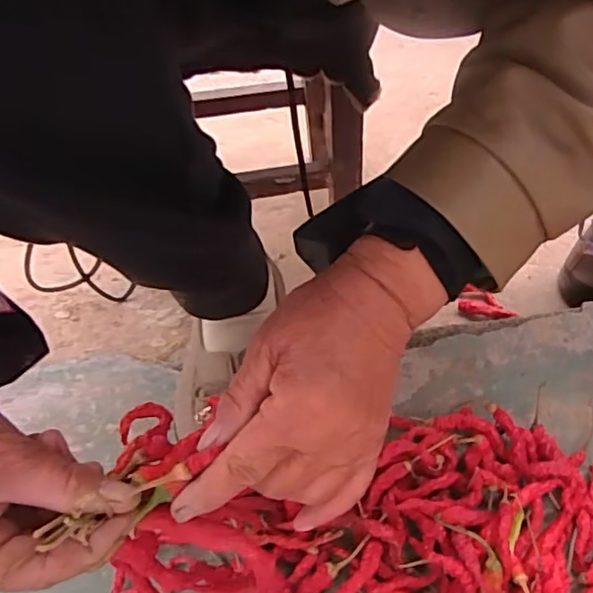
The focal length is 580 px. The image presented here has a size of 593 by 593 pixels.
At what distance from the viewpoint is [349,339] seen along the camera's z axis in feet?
0.81

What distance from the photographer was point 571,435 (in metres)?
0.40

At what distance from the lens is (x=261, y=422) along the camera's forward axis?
231mm

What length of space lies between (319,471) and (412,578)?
151 mm

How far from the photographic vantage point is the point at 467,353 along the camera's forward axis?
46.4cm

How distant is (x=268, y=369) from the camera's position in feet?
0.81

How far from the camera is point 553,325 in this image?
0.47m

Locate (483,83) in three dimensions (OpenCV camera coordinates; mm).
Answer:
(86, -90, 269)

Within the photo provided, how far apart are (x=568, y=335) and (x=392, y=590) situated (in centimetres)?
26.2

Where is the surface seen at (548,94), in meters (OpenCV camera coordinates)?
(0.111, -0.084, 0.258)

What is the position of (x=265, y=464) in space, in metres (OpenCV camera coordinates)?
(-0.011, 0.070, 0.233)

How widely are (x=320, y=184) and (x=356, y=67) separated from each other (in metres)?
0.13

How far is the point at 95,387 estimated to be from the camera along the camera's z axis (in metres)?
0.50

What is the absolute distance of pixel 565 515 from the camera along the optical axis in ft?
1.15

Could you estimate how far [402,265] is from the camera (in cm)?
26.0

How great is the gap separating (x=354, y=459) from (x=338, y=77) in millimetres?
411
